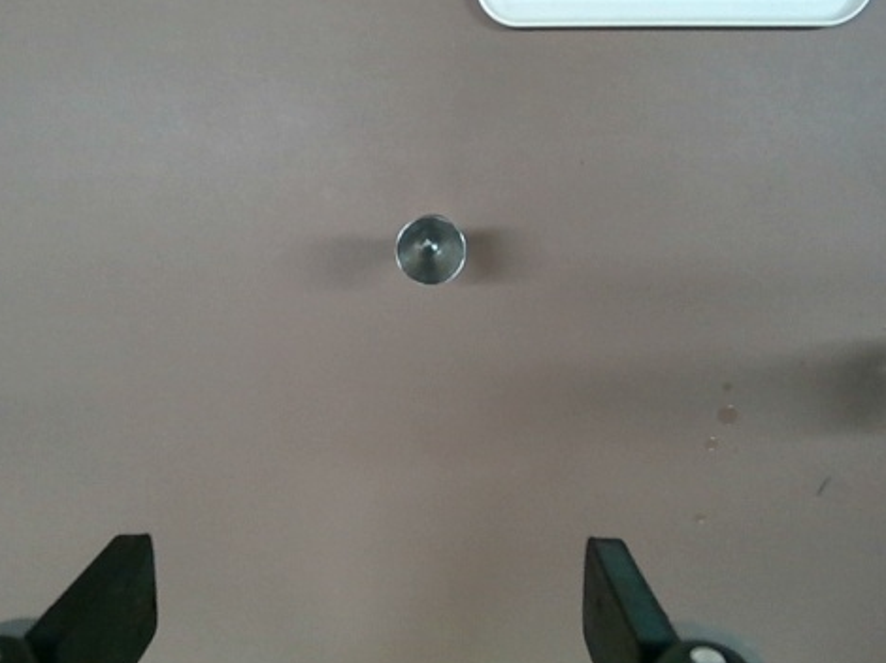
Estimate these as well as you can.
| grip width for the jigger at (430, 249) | 0.058 m. |
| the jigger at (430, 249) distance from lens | 0.610 m. |
